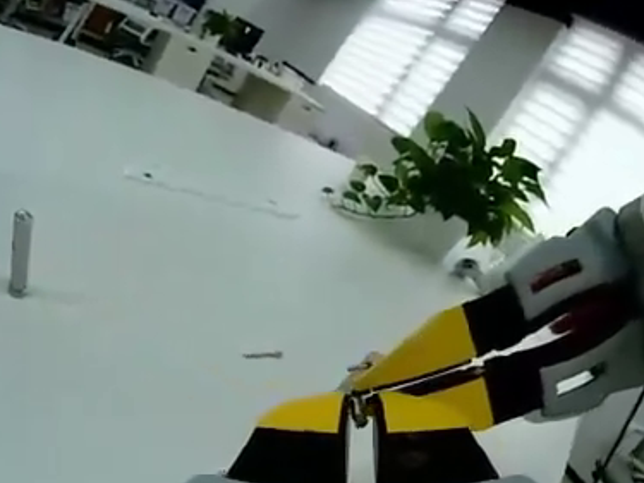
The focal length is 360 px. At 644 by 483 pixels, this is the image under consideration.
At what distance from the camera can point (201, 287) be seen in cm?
32.7

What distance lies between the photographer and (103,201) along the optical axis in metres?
0.332

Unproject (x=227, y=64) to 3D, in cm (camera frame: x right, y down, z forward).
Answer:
(-117.8, -210.9, 390.3)

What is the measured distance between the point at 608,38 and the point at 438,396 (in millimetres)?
3258

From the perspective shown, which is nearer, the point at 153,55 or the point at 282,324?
the point at 282,324

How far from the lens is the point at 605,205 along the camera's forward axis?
1.857 meters

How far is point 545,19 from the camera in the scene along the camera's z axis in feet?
7.266

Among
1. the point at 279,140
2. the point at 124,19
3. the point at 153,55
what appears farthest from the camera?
the point at 124,19

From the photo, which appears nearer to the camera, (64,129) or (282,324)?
(282,324)

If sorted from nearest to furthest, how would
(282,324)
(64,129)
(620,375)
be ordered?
(620,375) → (282,324) → (64,129)

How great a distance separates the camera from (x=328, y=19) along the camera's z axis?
4.251 metres

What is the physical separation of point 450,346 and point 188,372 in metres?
0.195

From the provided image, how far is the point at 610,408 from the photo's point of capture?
60.60 inches

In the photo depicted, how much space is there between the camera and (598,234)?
11.8cm

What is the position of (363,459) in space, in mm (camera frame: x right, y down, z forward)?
(29, 174, 251)

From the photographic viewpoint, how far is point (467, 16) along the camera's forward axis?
9.284ft

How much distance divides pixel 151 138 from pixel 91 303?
37.9 cm

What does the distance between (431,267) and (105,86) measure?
823 mm

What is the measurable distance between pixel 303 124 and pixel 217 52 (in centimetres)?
109.2

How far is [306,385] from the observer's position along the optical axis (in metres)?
0.296

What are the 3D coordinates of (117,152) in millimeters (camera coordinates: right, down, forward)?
(-282, -119, 430)

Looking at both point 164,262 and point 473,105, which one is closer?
point 164,262

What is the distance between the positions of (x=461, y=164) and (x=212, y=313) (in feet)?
2.228
